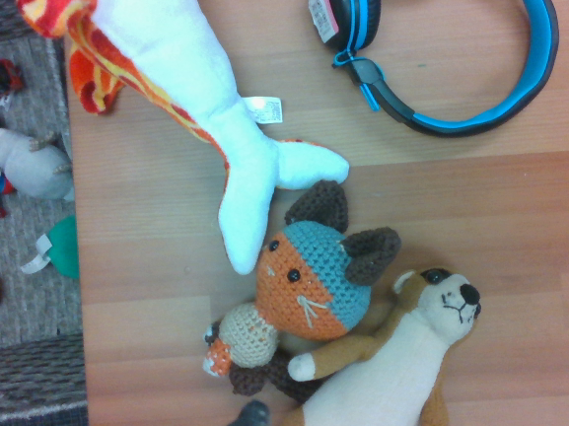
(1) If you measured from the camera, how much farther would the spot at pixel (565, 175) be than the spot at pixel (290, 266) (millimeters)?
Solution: 60 millimeters
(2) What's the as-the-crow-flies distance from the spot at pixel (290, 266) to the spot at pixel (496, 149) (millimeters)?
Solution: 183 millimeters
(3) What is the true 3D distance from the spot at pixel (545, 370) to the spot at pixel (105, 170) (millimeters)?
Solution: 352 millimeters
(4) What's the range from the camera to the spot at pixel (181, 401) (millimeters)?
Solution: 437 millimeters
